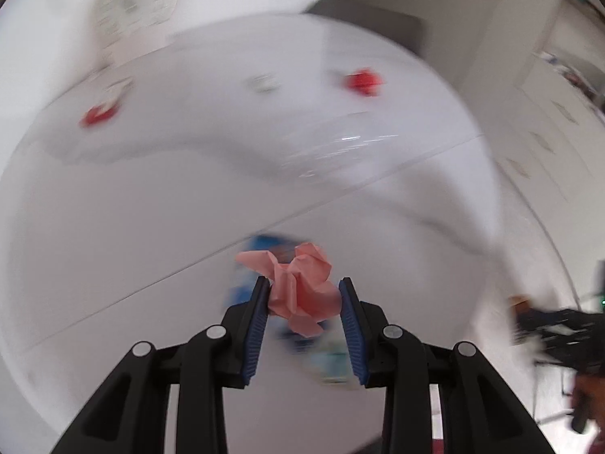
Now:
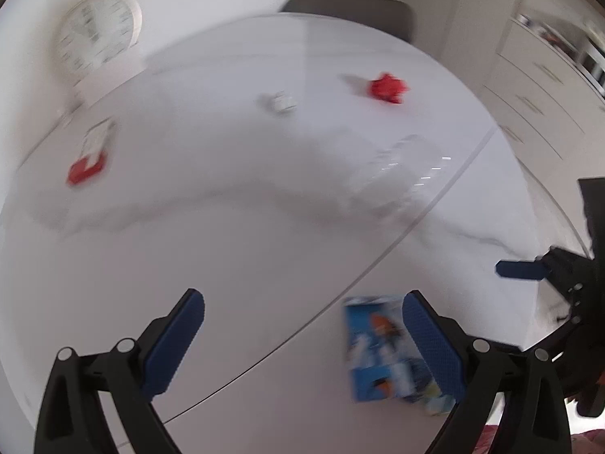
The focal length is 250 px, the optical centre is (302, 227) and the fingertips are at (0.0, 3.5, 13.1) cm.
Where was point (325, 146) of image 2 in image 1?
[288, 120]
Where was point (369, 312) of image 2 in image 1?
[270, 244]
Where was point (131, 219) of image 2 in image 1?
[120, 156]
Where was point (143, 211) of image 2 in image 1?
[131, 151]
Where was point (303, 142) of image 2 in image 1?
[271, 115]
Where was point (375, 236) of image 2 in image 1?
[302, 193]
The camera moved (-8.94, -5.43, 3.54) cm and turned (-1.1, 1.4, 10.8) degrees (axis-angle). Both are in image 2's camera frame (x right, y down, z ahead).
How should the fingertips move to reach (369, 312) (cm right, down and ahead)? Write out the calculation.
Match in image 1: (270, 244)
Lens distortion: small
With the camera's turn undone = (270, 244) rotated by (1.1, -1.4, -10.8) degrees = (267, 246)
Shift in x = 267 - 369 = -102 px
Pixels from centre = 267 - 302 = -35 px
Depth = (focal length * move right - pixels from centre * move ahead) / shift = (250 * (-8.94) - (-35) * 3.54) / (-102) = (-2235 - (-123.9)) / (-102) = -2111.1 / (-102) = 20.7 cm
Right of the camera: about 6.0 cm
Down from the camera: about 7.6 cm
Offset = (right, down, depth) - fingertips = (6.0, 7.6, 20.7) - (0.0, 3.5, 13.1) = (6.0, 4.1, 7.6) cm
If I closed now, would that point be between the fingertips? no
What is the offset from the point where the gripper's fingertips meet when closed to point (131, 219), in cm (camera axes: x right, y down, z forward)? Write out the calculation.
Match in image 1: (120, 156)
Lens distortion: too large to triangulate
Estimated depth: about 25.5 cm
Right of the camera: about -21.2 cm
Down from the camera: about -0.9 cm
Offset = (right, down, depth) - fingertips = (-21.2, -0.9, 25.5) - (0.0, 3.5, 13.1) = (-21.2, -4.4, 12.4) cm
If I closed now, would that point be between the fingertips? no
